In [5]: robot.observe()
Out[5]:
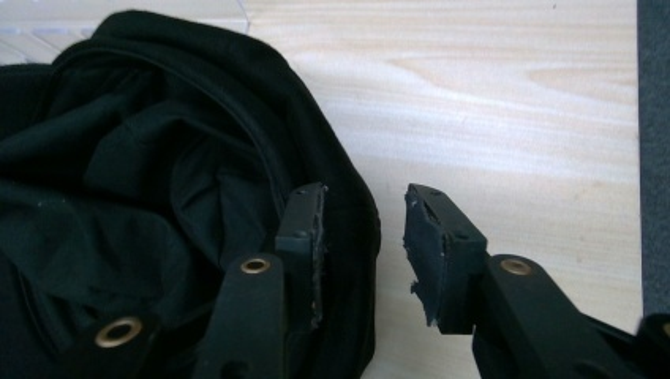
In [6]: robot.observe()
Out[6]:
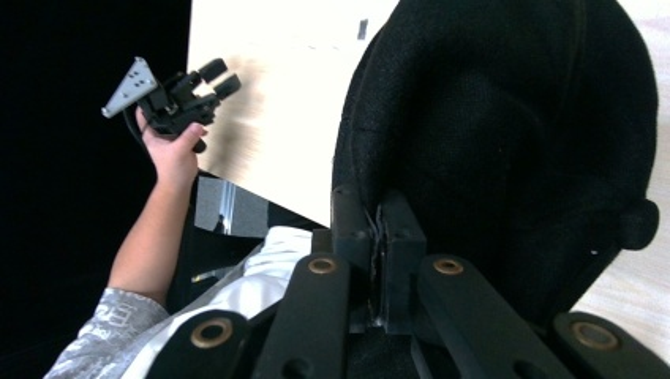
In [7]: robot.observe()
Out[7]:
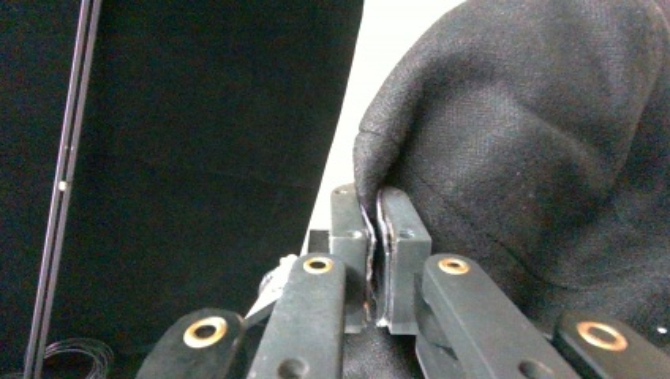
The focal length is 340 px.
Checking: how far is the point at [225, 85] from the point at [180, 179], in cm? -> around 34.1 cm
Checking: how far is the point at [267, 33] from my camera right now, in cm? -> around 115.3 cm
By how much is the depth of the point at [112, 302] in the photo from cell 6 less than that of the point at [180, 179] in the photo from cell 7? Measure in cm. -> 61.7 cm
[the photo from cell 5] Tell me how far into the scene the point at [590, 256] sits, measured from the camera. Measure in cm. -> around 18.0 cm
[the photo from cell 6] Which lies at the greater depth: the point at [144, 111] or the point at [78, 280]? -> the point at [78, 280]
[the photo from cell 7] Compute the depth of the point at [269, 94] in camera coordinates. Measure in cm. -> around 120.3 cm
